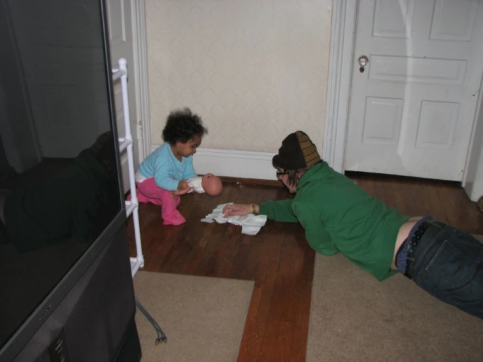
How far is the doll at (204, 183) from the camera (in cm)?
284.0
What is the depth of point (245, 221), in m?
2.848
